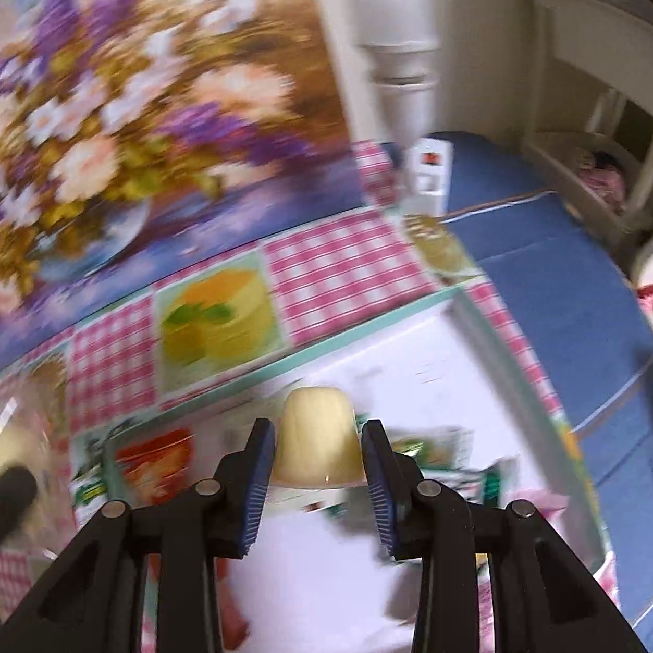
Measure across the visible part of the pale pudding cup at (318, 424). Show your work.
Physical size ≈ 4.0 cm
Edges: (318, 386), (318, 491)
Size in pixels = 491 − 386 = 105 px
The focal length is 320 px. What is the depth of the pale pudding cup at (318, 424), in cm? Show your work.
Depth = focal length × physical size ÷ size in pixels = 320 × 4.0 ÷ 105 = 12.2 cm
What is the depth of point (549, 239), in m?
0.248
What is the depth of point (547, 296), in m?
0.222
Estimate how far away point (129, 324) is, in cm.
28.6
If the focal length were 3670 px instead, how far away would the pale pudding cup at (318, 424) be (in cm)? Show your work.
Depth = focal length × physical size ÷ size in pixels = 3670 × 4.0 ÷ 105 = 139.8 cm
